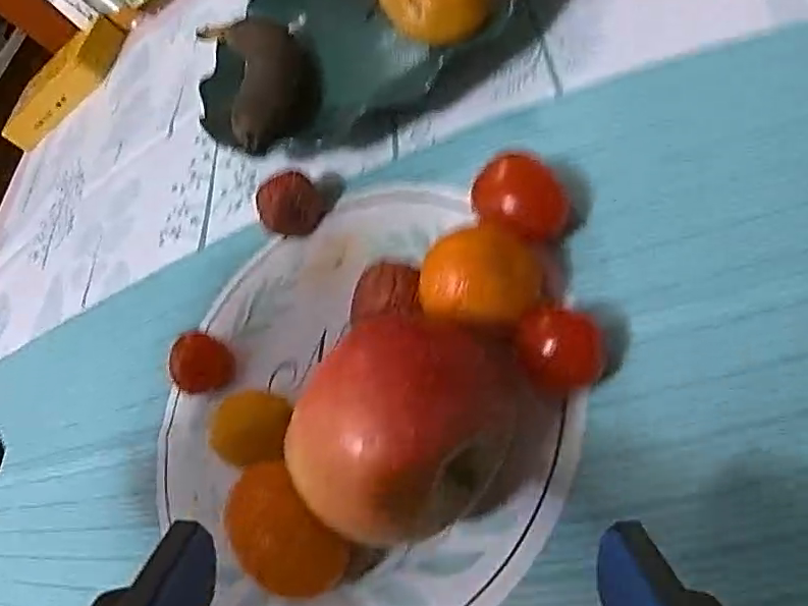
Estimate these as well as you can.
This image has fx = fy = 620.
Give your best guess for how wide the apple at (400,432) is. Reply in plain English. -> Just about 2.3 inches.
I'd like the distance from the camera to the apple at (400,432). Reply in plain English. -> About 5.9 inches.
